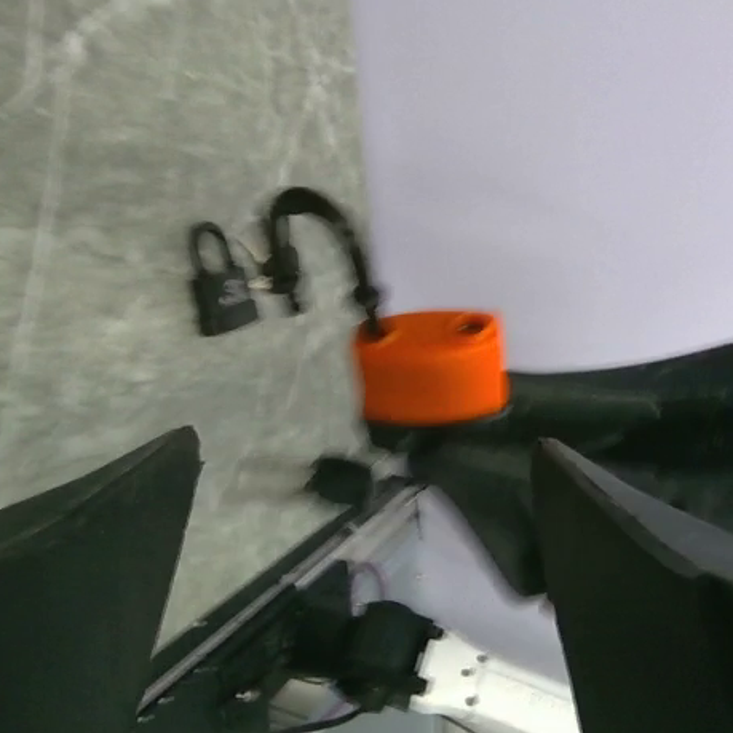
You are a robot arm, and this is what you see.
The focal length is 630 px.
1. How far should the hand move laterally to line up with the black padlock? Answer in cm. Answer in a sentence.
Measured left/right from the fingertips, the black padlock sits 12.7 cm to the left.
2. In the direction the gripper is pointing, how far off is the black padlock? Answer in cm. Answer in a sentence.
In the gripper's forward direction, the gap from the tips to the black padlock measures 27.4 cm.
